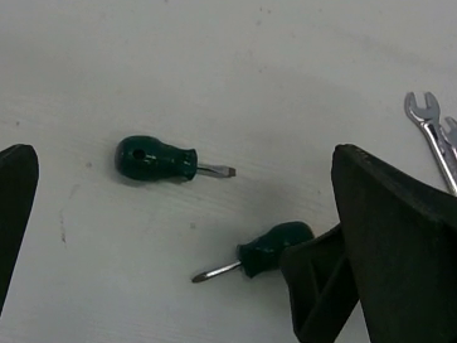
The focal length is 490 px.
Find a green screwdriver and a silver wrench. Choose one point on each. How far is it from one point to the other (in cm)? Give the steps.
Green screwdriver: at (258, 257), depth ≈ 35.8 cm
Silver wrench: at (423, 116), depth ≈ 45.0 cm
Difference across the image ≈ 19.1 cm
Depth difference = 45.0 - 35.8 = 9.2 cm
Total distance = sqrt(difference across the image^2 + depth difference^2) = sqrt(19.1^2 + 9.2^2) = 21.2 cm
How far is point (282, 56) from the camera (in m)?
0.433
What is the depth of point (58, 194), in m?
0.358
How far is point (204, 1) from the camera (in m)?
0.428
